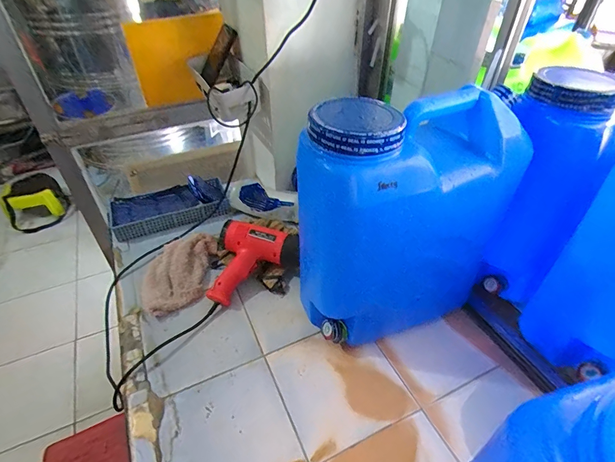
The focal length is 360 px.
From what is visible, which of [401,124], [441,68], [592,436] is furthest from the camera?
[441,68]

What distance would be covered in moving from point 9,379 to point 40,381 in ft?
0.392

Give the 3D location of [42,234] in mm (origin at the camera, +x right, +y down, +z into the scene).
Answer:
(-1526, 23, 2089)

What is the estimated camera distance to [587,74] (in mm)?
503

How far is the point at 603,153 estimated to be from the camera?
49.2 centimetres

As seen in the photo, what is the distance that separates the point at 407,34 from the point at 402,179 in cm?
44.8

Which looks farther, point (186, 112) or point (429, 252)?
point (186, 112)

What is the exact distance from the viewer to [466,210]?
51.4 centimetres

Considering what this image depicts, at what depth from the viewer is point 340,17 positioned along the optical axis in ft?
2.525

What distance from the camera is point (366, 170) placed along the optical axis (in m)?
0.429

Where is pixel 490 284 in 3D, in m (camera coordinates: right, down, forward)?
(0.349, 0.103, 0.693)

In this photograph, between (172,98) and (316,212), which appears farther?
(172,98)

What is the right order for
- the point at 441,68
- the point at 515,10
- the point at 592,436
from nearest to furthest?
the point at 592,436, the point at 515,10, the point at 441,68

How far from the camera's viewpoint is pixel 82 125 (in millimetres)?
935

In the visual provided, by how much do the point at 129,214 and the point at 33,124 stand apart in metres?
1.685

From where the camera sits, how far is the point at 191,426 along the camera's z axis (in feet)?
1.890

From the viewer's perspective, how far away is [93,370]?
1482 mm

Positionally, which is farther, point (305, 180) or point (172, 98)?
point (172, 98)

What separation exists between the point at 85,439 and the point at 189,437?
41.78 inches

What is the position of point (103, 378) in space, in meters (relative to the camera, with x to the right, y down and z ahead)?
(-0.815, 0.589, 1.446)

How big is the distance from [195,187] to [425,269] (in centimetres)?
63.5

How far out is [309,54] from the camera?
0.775 meters

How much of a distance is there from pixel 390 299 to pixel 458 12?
492 mm
